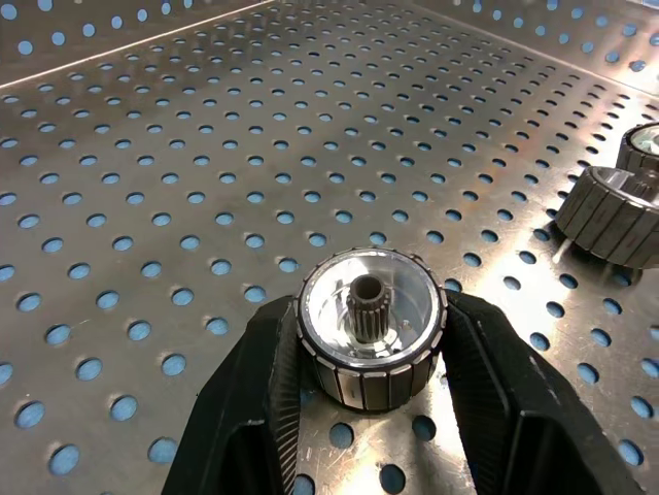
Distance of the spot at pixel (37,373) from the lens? The spot at pixel (37,373) sits about 11.0 cm away.
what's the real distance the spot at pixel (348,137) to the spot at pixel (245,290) 9.8 cm or so.
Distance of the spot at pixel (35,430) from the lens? 10.2 cm or so.
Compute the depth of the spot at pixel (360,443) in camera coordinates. It's 10.2 cm away.
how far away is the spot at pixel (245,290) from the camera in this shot That's 13.4 cm.
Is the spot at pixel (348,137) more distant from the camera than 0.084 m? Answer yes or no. yes
